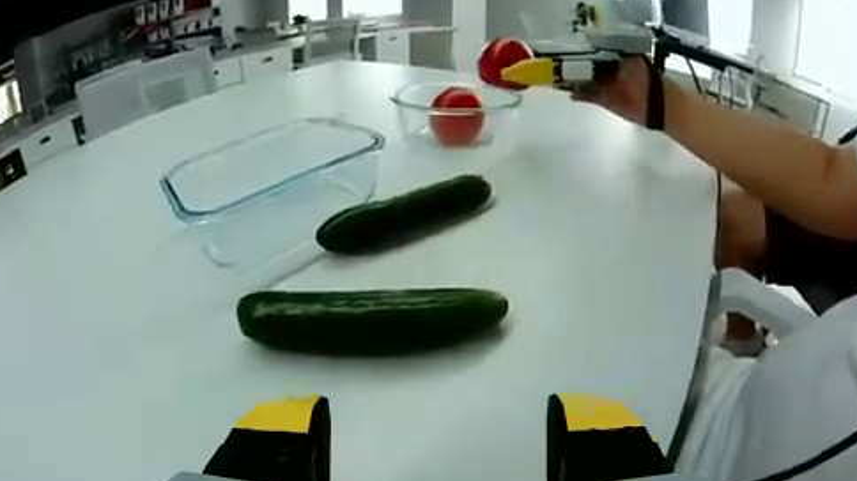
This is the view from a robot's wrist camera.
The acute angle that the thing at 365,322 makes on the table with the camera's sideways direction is 5 degrees.
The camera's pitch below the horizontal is 35 degrees.
